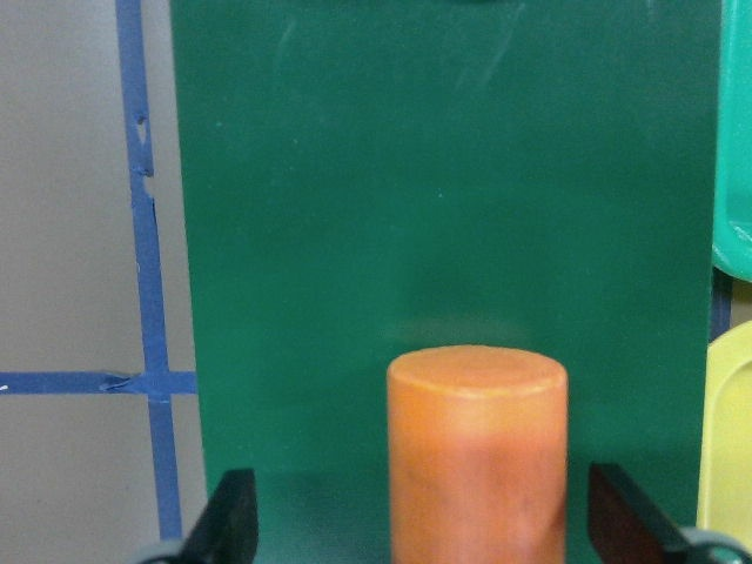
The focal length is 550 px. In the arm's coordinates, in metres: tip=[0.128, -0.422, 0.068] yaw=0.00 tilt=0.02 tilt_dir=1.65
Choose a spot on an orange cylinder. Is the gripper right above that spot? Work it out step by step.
Orange cylinder: at (476, 411)
Where the gripper would land: (418, 478)
Offset right in the picture: about 0.012 m
Offset up in the picture: about 0.030 m
Picture right, in the arm's axes = (cos(yaw), sin(yaw)) = (cos(0.00), sin(0.00)) = (1.000, 0.000)
Picture up, in the arm's axes = (-sin(yaw), cos(yaw)) = (0.000, 1.000)
Move = offset right * picture right + offset up * picture up = 0.012 * (1.000, 0.000) + 0.030 * (0.000, 1.000) = (0.012, 0.030) m
New position = tip + move = (0.128, -0.422) + (0.012, 0.030) = (0.140, -0.392) m
Length of the move = sqrt(0.012^2 + 0.030^2) = 0.032 m
Lined up (within 0.02 m)? 0.032 >= 0.02, so no
